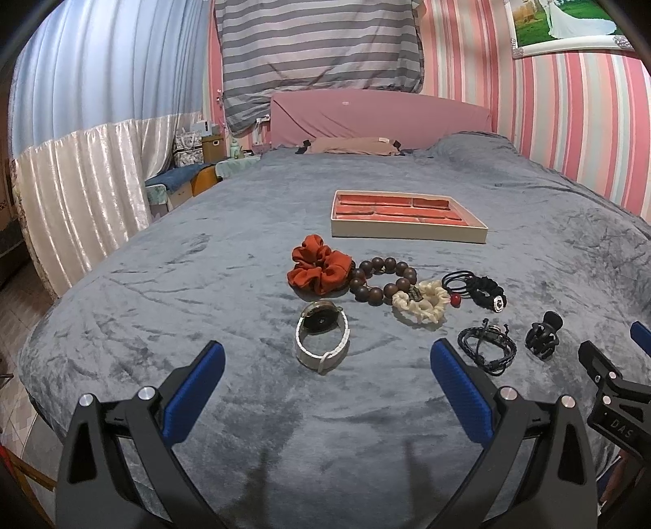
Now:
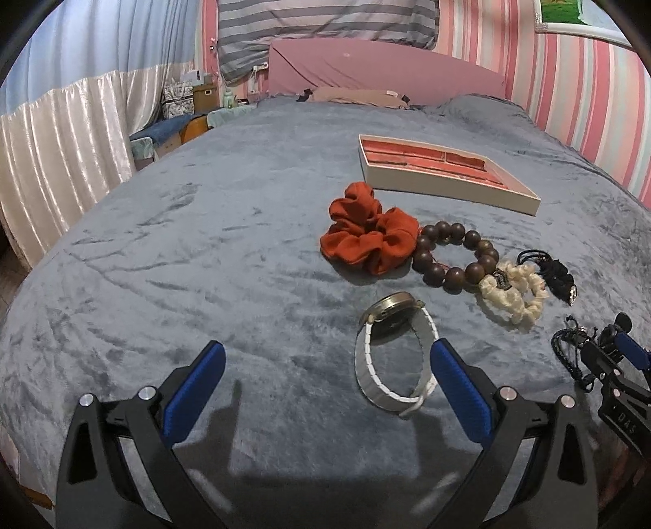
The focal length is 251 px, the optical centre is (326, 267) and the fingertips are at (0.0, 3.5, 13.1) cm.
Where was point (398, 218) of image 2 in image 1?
[335, 257]
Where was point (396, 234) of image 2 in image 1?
[332, 268]
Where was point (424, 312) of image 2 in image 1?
[342, 314]
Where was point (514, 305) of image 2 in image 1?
[411, 309]
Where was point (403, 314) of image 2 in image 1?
[327, 314]
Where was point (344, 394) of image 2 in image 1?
[287, 358]
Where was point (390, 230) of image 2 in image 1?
[330, 265]
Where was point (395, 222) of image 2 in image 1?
[333, 260]
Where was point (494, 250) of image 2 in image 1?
[415, 274]
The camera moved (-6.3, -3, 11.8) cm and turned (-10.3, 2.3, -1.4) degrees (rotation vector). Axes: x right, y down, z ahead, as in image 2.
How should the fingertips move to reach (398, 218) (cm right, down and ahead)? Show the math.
Same point in image 1: (335, 257)
Lens distortion: small
Corrected for the turn = (335, 257) rotated by (10.3, -2.3, 1.4) degrees = (326, 211)
Parallax in x = 326 - 398 = -72 px
Pixels from centre = 326 - 326 = 0 px
Depth = (focal length · move right - pixels from centre · move ahead) / parallax = (251 · (-6.3) - 0 · 11.8) / (-72) = (-1581.3 - 0) / (-72) = -1581.3 / (-72) = 22.0 cm
Right of the camera ≈ 6.5 cm
Down from the camera ≈ -4.4 cm
From the fingertips = (right, down, depth) - fingertips = (6.5, -4.4, 22.0) - (0.0, 3.5, 13.1) = (6.5, -7.9, 8.9) cm
Between the fingers? no
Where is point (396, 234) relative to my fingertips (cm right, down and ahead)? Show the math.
Same point in image 1: (332, 268)
Lens distortion: small
Corrected for the turn = (332, 268) rotated by (10.3, -2.3, 1.4) degrees = (322, 222)
Parallax in x = 322 - 396 = -74 px
Pixels from centre = 322 - 326 = -4 px
Depth = (focal length · move right - pixels from centre · move ahead) / parallax = (251 · (-6.3) - (-4) · 11.8) / (-74) = (-1581.3 - (-47.2)) / (-74) = -1534.1 / (-74) = 20.7 cm
Right of the camera = (x - centre x) · depth / focal length = (396 - 326) · 20.7 / 251 = 5.8 cm
Down from the camera = (y - centre y) · depth / focal length = (234 - 267) · 20.7 / 251 = -2.7 cm
From the fingertips = (right, down, depth) - fingertips = (5.8, -2.7, 20.7) - (0.0, 3.5, 13.1) = (5.8, -6.2, 7.6) cm
Between the fingers? no
